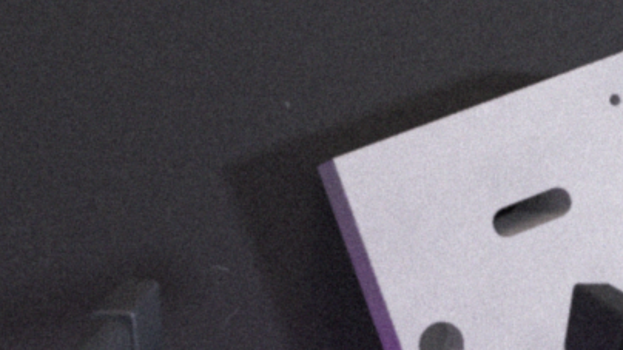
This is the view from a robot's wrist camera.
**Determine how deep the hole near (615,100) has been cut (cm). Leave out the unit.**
0.4

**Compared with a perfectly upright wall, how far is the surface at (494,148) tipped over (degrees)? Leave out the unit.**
90

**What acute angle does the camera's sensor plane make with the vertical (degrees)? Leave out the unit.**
81

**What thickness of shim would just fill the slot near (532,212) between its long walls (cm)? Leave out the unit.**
1.1

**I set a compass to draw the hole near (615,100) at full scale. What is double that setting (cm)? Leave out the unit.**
0.4

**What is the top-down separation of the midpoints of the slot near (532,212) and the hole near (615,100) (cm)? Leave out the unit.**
5.0

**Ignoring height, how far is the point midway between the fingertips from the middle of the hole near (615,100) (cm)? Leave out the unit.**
12.1

